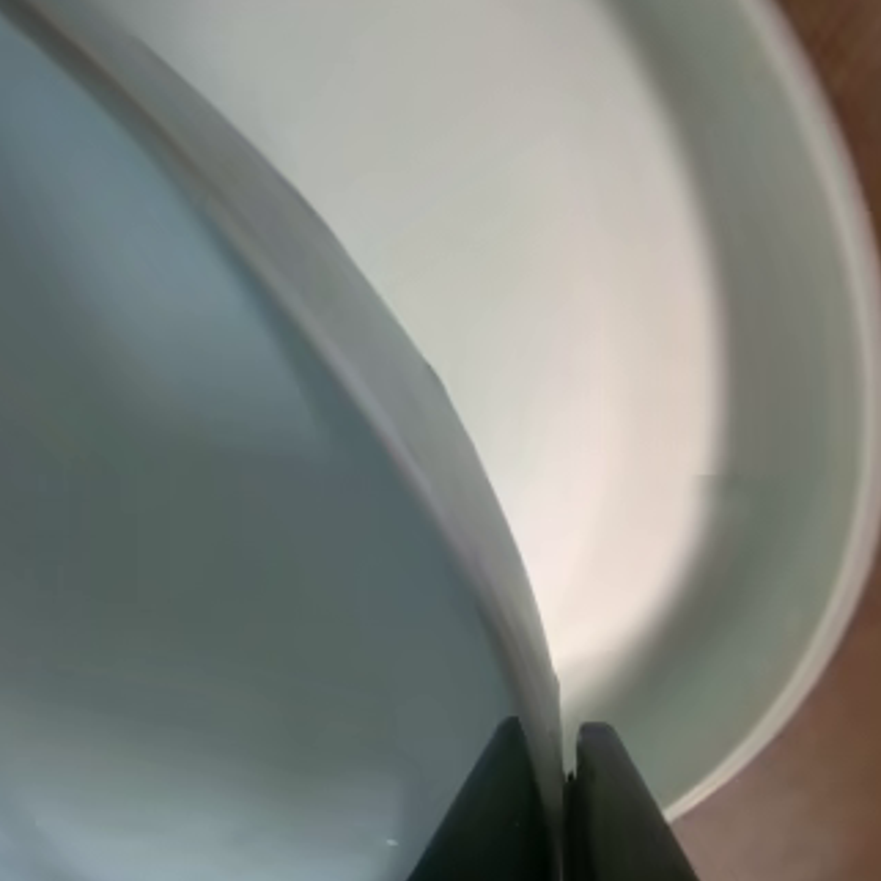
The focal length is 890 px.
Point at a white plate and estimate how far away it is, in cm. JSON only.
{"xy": [536, 113], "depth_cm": 12.1}
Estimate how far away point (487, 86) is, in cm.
12.0
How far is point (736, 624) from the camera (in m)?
0.159
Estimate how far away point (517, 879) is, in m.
0.066
